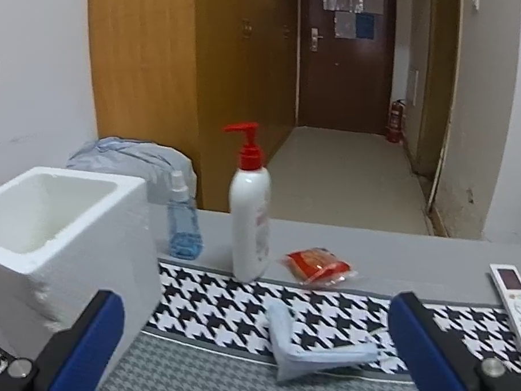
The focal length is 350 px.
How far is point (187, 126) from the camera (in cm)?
153.7
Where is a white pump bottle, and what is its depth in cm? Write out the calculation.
Pixel: (250, 220)
Opposite edges: (229, 203), (269, 201)
Size in pixels = √((269 - 229)² + (203 - 201)²) = 40 px
Real size ≈ 5.0 cm
Depth = focal length · real size / size in pixels = 350 · 5.0 / 40 = 43.8 cm
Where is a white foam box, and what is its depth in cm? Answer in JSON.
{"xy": [55, 248], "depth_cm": 23.4}
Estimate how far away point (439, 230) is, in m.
1.837
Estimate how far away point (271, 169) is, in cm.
283.3
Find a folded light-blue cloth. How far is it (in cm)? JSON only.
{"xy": [295, 362], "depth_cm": 28.8}
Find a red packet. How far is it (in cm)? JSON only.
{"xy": [318, 265], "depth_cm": 44.2}
